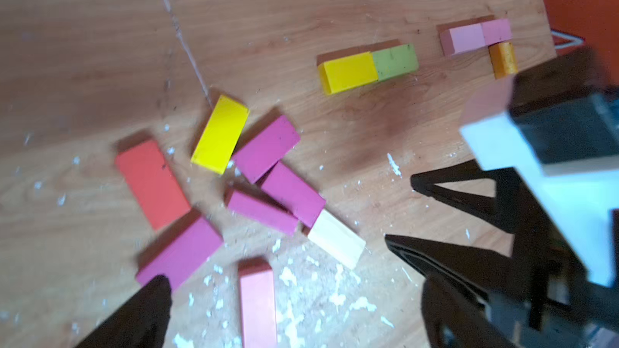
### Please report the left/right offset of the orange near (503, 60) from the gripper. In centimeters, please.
28.4 centimeters to the right

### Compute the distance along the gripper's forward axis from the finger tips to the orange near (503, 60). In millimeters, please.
Roughly 298 millimeters

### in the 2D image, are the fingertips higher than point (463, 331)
Yes

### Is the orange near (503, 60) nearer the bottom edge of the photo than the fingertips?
No

